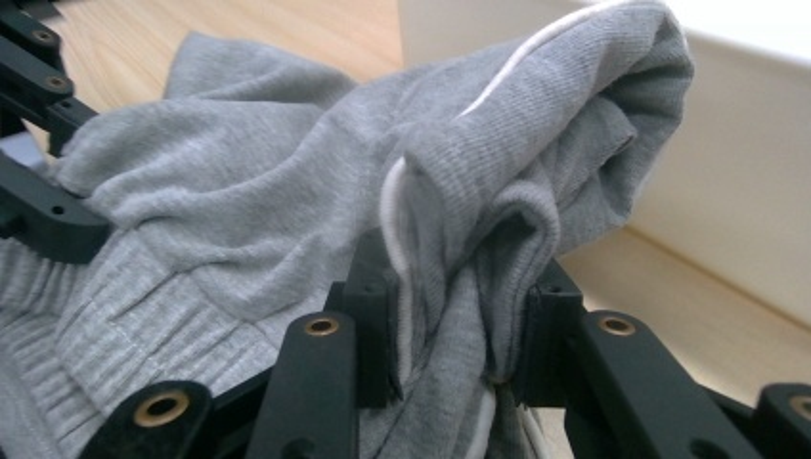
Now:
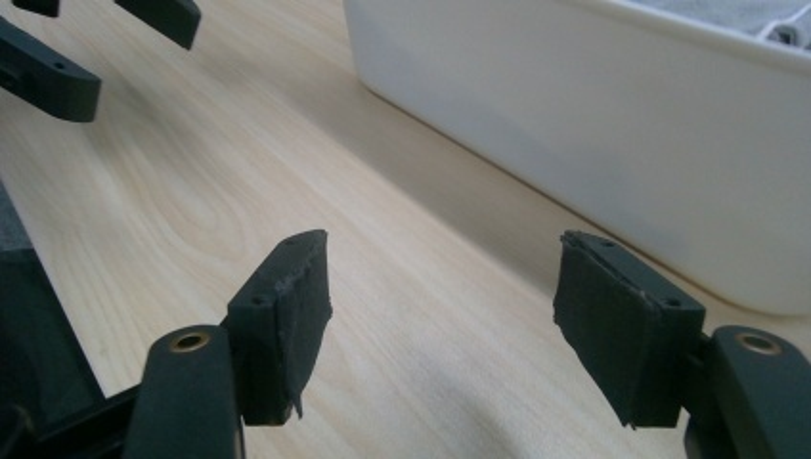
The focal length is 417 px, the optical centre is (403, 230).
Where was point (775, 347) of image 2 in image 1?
on the gripper
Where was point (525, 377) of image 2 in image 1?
hidden
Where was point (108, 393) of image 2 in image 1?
hidden
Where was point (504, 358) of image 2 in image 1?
hidden
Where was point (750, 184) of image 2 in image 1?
out of view
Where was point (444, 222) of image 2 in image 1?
hidden
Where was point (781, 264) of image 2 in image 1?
out of view
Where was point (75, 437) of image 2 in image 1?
on the gripper
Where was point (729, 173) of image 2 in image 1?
out of view
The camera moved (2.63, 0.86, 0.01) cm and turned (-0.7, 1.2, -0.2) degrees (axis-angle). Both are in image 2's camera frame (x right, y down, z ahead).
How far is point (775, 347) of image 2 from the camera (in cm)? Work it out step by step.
Same point in image 1: it moves with the camera, so can't triangulate
Depth ≈ 6.3 cm
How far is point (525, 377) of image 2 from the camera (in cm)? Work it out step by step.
Same point in image 1: hidden, so can't triangulate
Depth ≈ 14.4 cm
